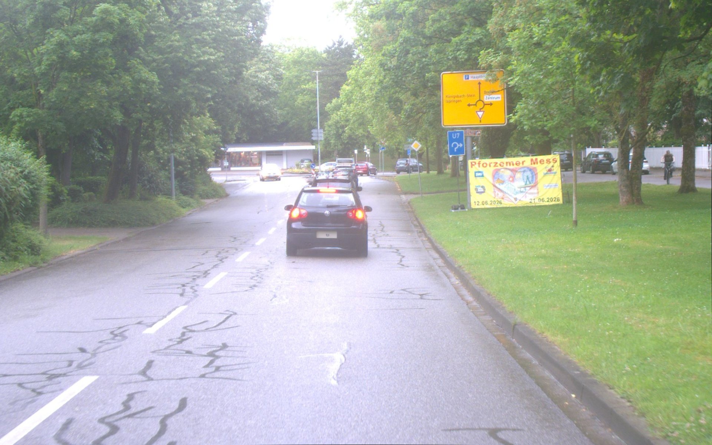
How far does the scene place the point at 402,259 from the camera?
83.2 feet

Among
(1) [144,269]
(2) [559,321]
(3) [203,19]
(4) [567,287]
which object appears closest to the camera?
(2) [559,321]

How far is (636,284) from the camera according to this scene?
642 inches

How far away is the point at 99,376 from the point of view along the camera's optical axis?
1023 cm

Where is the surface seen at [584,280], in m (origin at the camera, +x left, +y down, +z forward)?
(-3.12, 0.83, 17.15)

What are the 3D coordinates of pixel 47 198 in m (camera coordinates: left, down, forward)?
(6.66, -0.41, 27.61)

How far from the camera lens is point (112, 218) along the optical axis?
43.0m

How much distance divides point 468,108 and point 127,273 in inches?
1037

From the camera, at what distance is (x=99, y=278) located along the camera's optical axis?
70.6ft

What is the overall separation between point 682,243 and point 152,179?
3577 cm

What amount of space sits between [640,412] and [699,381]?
3.36ft

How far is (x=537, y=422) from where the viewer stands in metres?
8.42

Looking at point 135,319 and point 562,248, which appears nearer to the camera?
point 135,319

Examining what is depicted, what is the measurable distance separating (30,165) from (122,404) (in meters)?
18.7

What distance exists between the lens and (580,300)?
1468 centimetres

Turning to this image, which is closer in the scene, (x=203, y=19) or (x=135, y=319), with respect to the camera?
(x=135, y=319)

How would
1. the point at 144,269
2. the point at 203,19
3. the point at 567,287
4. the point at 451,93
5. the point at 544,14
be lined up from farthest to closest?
the point at 451,93
the point at 203,19
the point at 544,14
the point at 144,269
the point at 567,287

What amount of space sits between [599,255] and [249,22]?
21418mm

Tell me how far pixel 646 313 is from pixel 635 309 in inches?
16.9

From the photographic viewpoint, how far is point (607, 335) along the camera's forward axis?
38.3 feet

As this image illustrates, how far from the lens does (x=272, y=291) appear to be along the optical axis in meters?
18.0

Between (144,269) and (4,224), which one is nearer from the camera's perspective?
(144,269)

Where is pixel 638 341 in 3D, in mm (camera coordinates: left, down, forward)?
(-2491, 1072, 11099)
